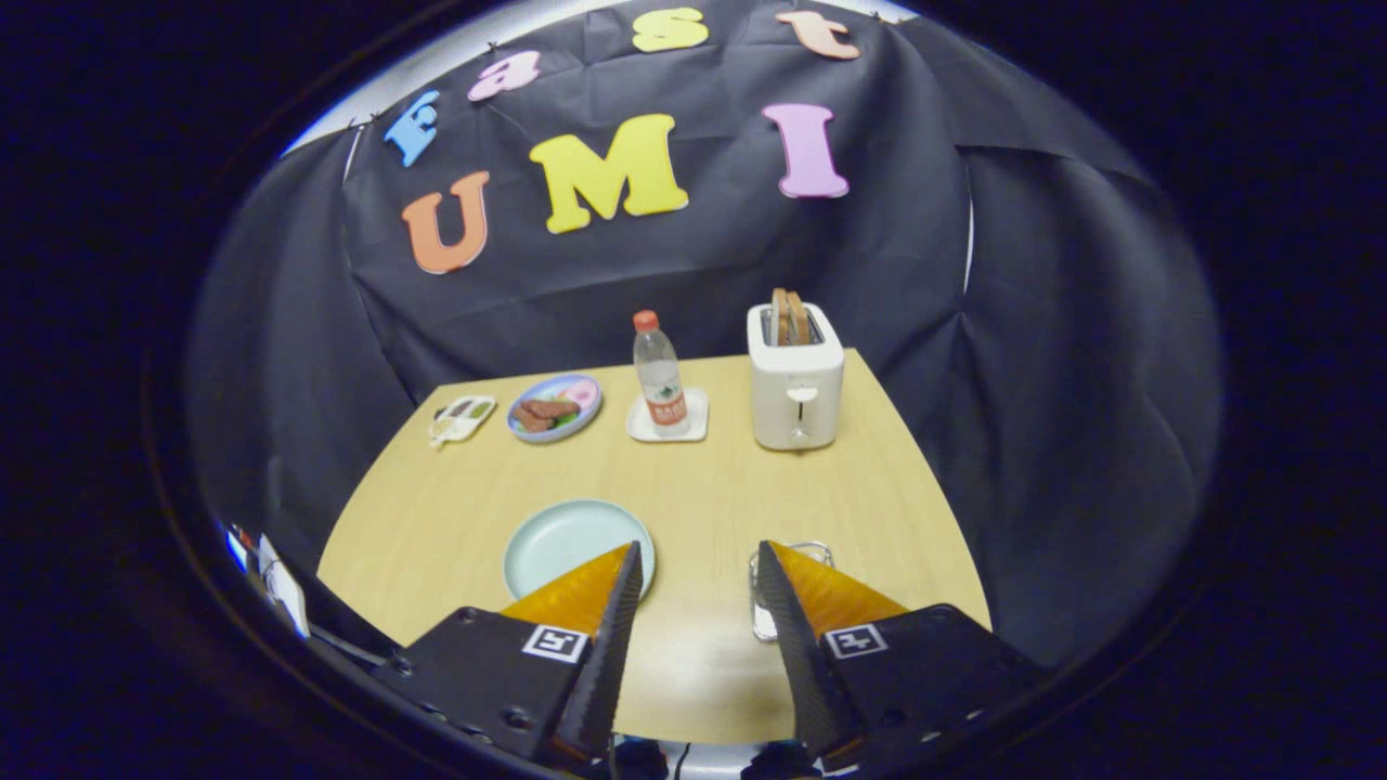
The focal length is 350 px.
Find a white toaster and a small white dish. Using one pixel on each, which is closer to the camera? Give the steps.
White toaster: pixel (796, 372), depth ~ 41.3 cm
Small white dish: pixel (643, 431), depth ~ 58.3 cm
Comparison: 41.3 < 58.3
Closer: white toaster
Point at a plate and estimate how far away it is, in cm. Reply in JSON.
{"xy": [575, 388], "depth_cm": 70.5}
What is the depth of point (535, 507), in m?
0.461
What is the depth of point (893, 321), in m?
0.776
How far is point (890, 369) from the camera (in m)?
0.855
